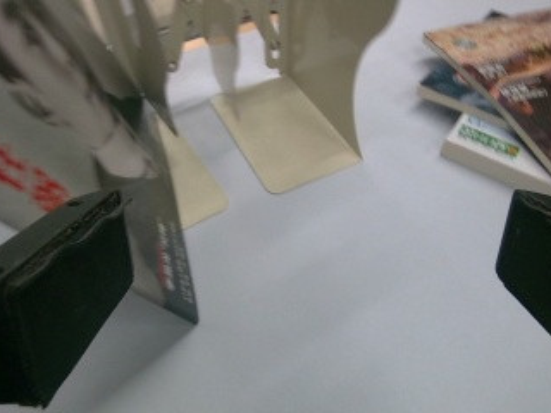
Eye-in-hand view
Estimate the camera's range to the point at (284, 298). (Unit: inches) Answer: 9.4 inches
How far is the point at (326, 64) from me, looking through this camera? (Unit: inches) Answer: 12.2 inches
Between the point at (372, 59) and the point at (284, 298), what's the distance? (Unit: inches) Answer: 11.4 inches
